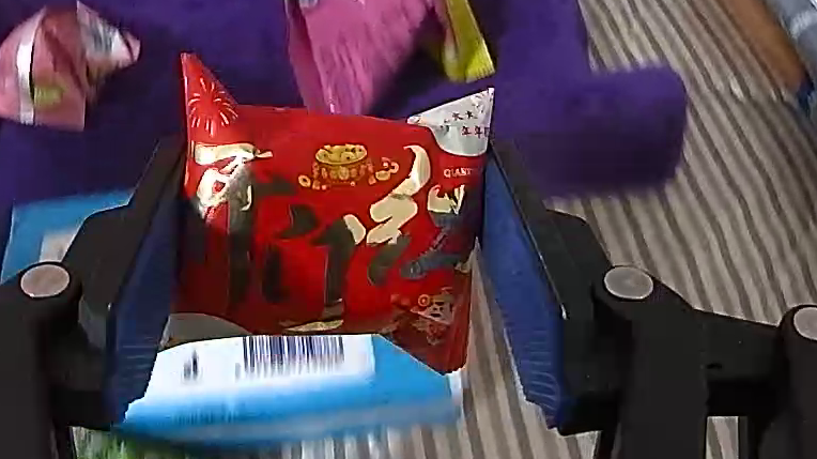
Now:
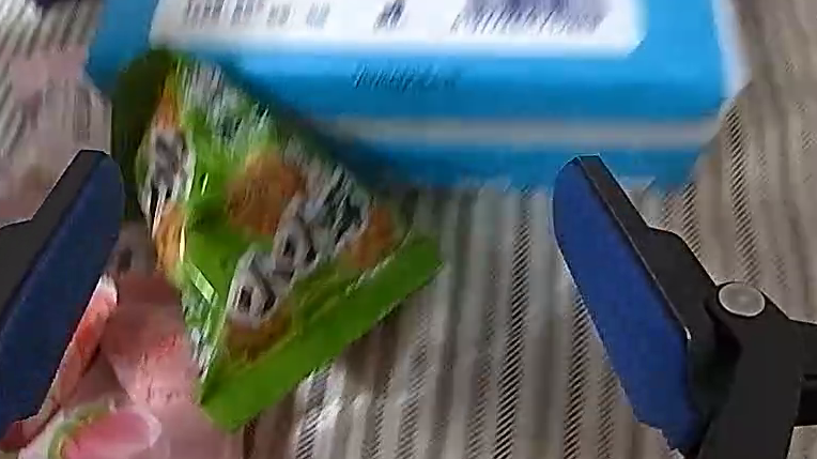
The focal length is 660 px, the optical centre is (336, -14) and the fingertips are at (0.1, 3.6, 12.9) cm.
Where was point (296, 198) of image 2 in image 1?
out of view
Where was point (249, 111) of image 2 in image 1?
[111, 446]
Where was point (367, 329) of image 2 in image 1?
out of view
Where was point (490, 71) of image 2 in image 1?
[264, 407]
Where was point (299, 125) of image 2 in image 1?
[151, 442]
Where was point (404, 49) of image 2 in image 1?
[205, 397]
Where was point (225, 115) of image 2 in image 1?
[96, 451]
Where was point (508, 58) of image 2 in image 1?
[276, 396]
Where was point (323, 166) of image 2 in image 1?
out of view
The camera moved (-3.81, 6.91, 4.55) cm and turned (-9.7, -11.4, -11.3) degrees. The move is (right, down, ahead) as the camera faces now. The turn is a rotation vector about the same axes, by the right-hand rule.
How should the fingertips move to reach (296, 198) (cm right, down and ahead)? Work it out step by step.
Same point in image 1: out of view, so can't triangulate
Depth ≈ 13.8 cm
Right of the camera ≈ -0.9 cm
Down from the camera ≈ 4.6 cm
Offset = (right, down, depth) - fingertips = (-0.9, 4.6, 13.8) - (0.1, 3.6, 12.9) = (-1.0, 1.0, 0.9) cm
Between the fingers? maybe
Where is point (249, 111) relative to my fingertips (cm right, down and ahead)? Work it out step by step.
Same point in image 1: (111, 446)
Lens distortion: too large to triangulate
Depth ≈ 14.2 cm
Right of the camera = (x - centre x) × depth / focal length = (249 - 336) × 14.2 / 660 = -1.9 cm
Down from the camera = (y - centre y) × depth / focal length = (111 - (-14)) × 14.2 / 660 = 2.7 cm
Offset = (right, down, depth) - fingertips = (-1.9, 2.7, 14.2) - (0.1, 3.6, 12.9) = (-2.0, -0.9, 1.3) cm
Between the fingers? maybe
